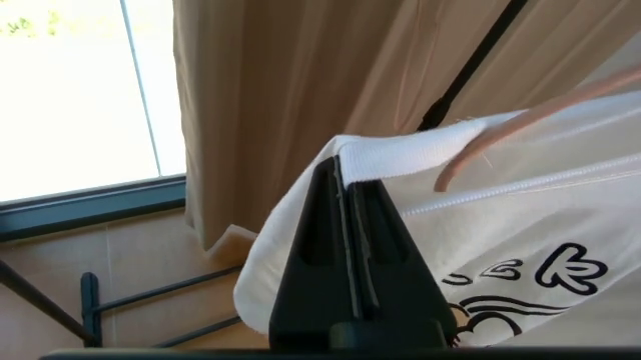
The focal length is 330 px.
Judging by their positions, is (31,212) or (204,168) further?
(31,212)

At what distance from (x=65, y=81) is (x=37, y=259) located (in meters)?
0.630

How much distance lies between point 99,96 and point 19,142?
0.301m

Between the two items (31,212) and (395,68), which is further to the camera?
(31,212)

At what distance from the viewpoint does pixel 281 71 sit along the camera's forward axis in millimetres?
681

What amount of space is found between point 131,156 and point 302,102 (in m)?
0.670

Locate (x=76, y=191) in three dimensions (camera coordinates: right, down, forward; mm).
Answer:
(-855, 43, 1137)

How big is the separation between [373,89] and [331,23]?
19.9 cm

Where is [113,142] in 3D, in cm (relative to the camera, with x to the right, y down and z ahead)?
(-64.0, -11.6, 101.0)

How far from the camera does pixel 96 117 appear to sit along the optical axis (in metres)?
0.920

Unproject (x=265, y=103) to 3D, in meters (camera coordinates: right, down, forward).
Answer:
(-0.118, -0.175, 0.744)

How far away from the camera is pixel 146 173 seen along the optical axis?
3.789 feet

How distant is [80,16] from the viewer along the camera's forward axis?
0.694 metres

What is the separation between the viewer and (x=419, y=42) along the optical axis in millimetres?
668

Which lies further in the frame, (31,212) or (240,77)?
(31,212)

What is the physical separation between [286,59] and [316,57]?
0.207 ft

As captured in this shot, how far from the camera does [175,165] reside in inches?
45.18

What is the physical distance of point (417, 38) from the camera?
0.660m

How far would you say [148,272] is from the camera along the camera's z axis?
1.108 meters

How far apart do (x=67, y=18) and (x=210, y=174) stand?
0.453m

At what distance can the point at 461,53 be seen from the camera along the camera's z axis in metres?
0.694
